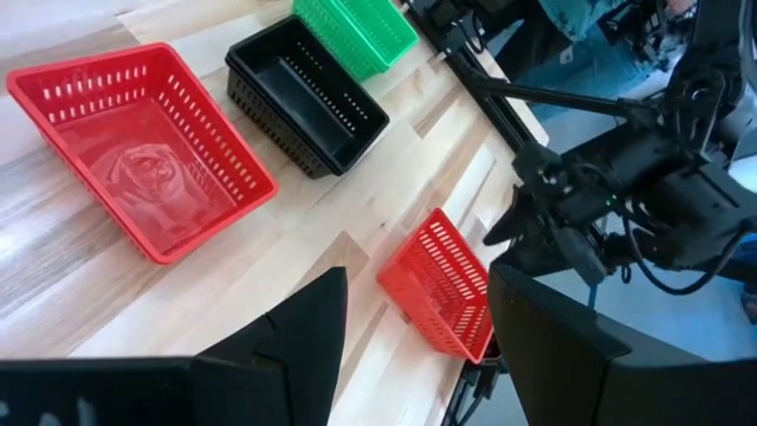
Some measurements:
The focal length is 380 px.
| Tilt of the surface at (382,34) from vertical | 11 degrees |
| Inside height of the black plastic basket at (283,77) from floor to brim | 5.6 cm |
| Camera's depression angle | 46 degrees |
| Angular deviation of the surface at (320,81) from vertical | 10 degrees |
